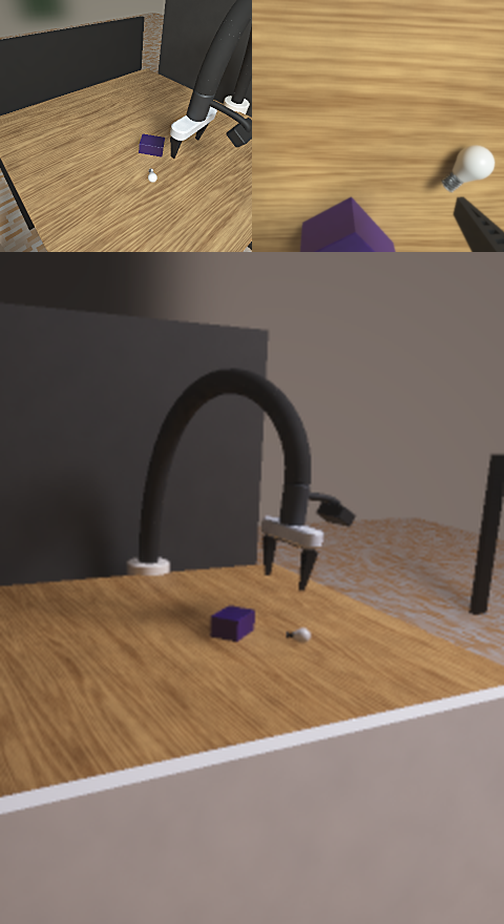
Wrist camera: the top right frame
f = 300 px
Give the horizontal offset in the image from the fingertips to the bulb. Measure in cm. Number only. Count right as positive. +8.4
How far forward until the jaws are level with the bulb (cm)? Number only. 5.5
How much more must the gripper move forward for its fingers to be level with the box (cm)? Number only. 4.4
